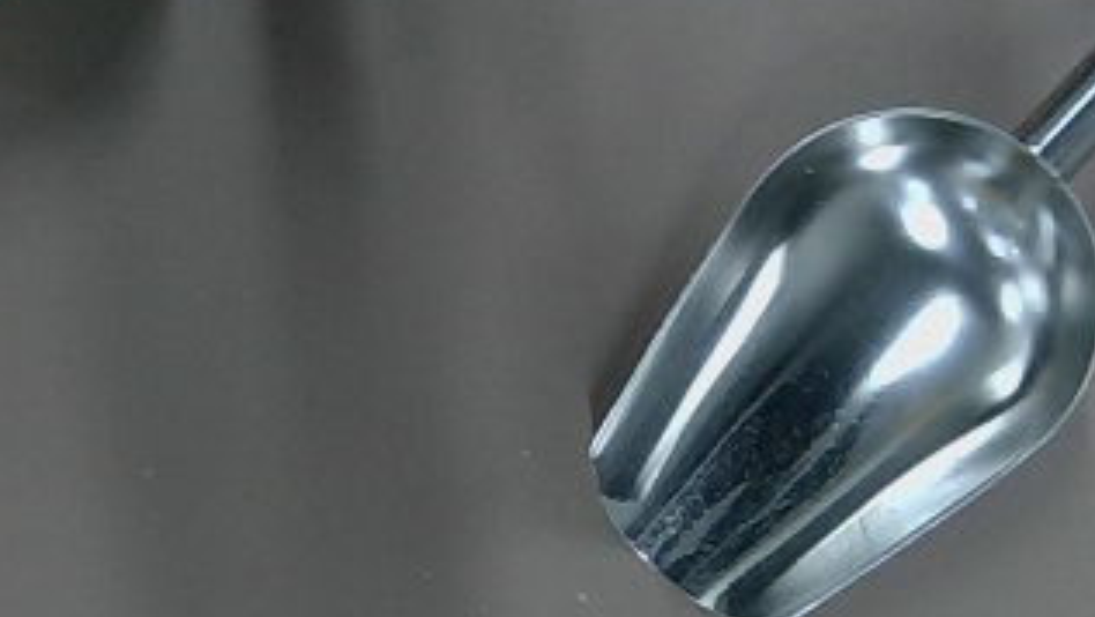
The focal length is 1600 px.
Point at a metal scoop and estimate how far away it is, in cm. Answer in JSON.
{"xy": [881, 341], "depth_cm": 40.7}
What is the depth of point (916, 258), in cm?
40.7
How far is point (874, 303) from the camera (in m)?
0.407
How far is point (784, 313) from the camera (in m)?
0.408
